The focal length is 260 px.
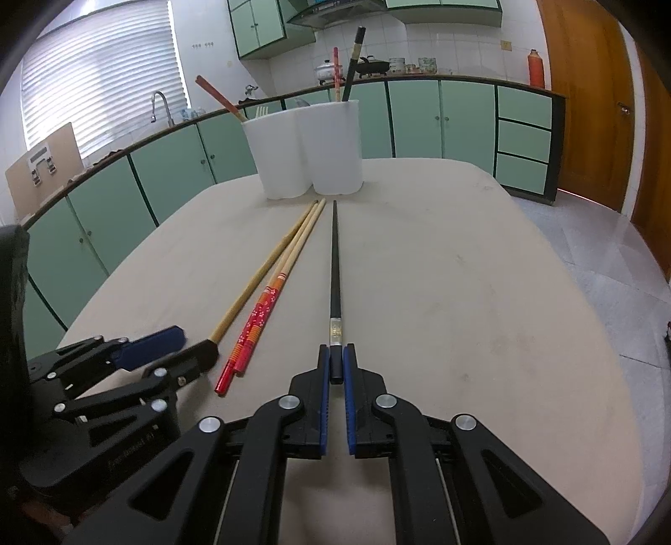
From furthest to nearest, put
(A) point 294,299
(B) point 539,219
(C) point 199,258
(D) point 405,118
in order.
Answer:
(D) point 405,118, (B) point 539,219, (C) point 199,258, (A) point 294,299

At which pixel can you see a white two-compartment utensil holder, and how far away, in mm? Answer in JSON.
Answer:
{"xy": [310, 147], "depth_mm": 286}

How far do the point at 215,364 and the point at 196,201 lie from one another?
43.1 centimetres

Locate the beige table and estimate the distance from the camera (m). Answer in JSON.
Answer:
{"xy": [461, 293], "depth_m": 0.160}

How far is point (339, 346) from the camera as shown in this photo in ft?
0.438

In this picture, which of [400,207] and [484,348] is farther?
[400,207]

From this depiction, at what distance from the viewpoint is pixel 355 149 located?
287 mm

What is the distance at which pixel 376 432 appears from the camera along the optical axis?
0.221ft

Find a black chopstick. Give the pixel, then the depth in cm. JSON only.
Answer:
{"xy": [335, 268], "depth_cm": 19.3}

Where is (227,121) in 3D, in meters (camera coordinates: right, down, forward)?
(-0.762, -1.152, 1.422)

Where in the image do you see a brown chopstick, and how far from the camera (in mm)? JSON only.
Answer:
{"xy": [219, 98], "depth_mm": 237}

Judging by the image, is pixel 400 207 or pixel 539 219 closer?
pixel 400 207

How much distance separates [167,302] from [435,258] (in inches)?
9.50

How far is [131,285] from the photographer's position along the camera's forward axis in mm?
250

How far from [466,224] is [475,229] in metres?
0.012

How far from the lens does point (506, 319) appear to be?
0.135 metres

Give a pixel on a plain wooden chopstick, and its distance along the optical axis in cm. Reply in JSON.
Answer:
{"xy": [260, 275], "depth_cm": 20.8}

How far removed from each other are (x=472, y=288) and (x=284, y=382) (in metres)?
0.135

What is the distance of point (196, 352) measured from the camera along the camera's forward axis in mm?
135

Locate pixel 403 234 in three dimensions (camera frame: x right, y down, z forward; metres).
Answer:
(0.061, -0.045, 0.223)

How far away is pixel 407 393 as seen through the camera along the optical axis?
11.6 centimetres

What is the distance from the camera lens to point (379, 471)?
0.292 feet
